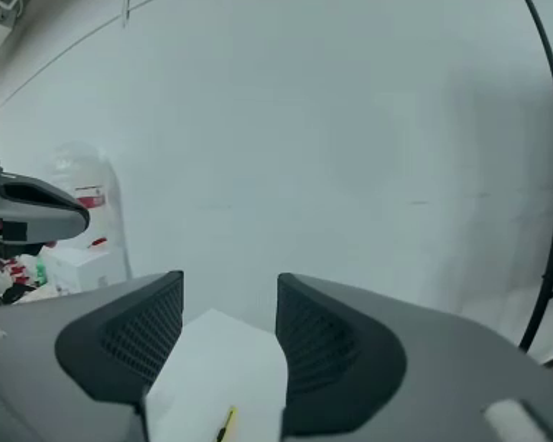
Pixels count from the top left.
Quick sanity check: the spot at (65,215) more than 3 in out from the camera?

yes

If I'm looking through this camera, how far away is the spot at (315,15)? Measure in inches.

22.2 in

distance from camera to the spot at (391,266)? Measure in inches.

29.0 in

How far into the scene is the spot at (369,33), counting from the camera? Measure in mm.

557 mm

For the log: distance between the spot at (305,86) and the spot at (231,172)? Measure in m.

0.399 m

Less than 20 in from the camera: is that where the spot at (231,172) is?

no

